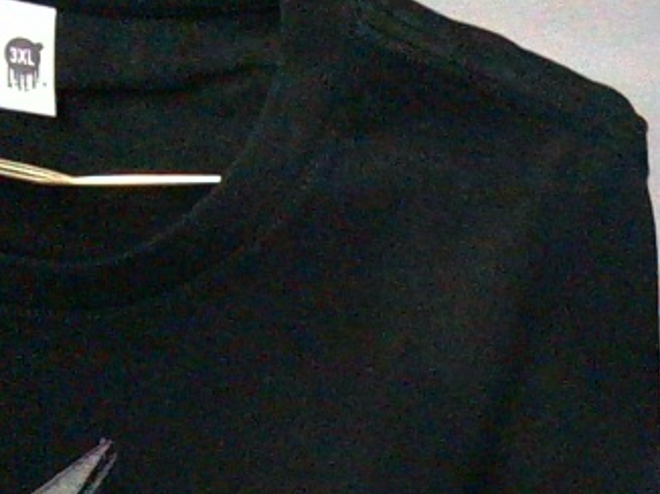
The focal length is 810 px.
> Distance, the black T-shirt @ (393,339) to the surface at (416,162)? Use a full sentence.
The vector from the black T-shirt @ (393,339) to the surface at (416,162) has a length of 5.7 centimetres.
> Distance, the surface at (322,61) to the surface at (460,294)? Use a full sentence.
The vector from the surface at (322,61) to the surface at (460,294) has a length of 8.3 centimetres.
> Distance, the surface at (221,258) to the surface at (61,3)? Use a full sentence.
The vector from the surface at (221,258) to the surface at (61,3) has a length of 8.9 centimetres.
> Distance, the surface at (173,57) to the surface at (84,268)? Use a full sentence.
The vector from the surface at (173,57) to the surface at (84,268) has a length of 7.0 centimetres.
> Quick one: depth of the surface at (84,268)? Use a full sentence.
The z-distance from the camera to the surface at (84,268) is 24.9 centimetres.
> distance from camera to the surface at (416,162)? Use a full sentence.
The range from the camera to the surface at (416,162) is 25.2 centimetres.
